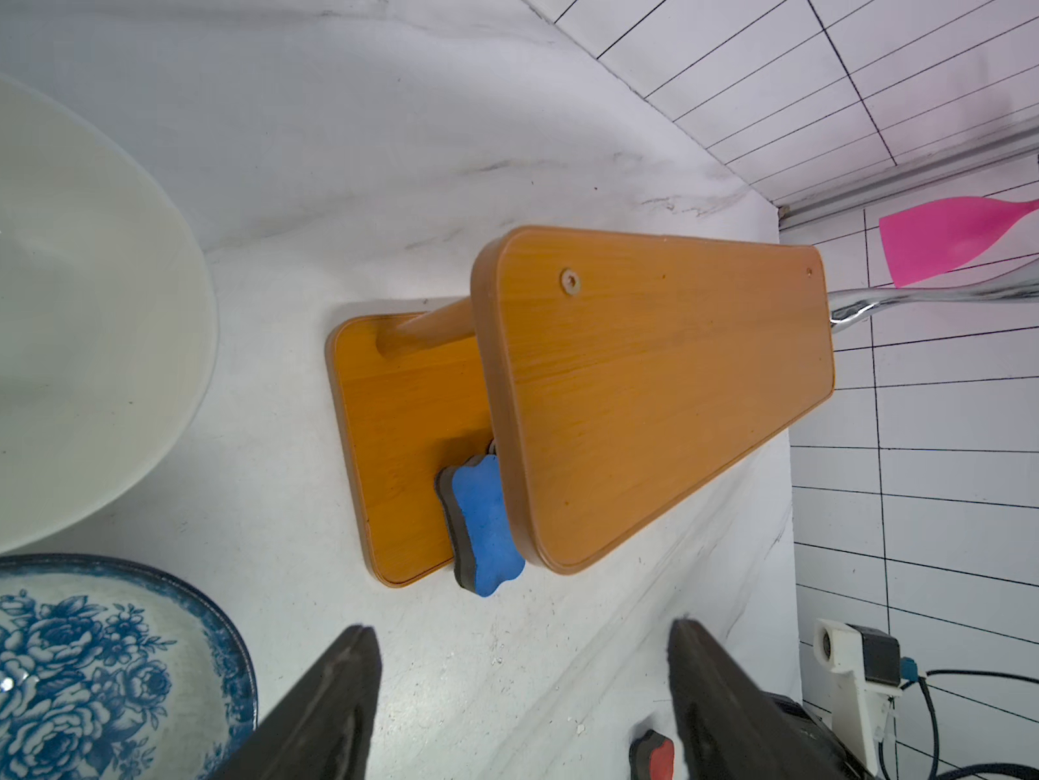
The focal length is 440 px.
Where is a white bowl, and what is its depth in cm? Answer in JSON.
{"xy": [41, 310], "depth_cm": 15.9}
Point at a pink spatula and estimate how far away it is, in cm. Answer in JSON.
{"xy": [933, 236], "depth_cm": 49.4}
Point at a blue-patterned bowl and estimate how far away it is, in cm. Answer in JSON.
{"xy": [50, 667], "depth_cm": 15.0}
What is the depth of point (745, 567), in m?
0.531
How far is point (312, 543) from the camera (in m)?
0.216
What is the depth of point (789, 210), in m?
0.680
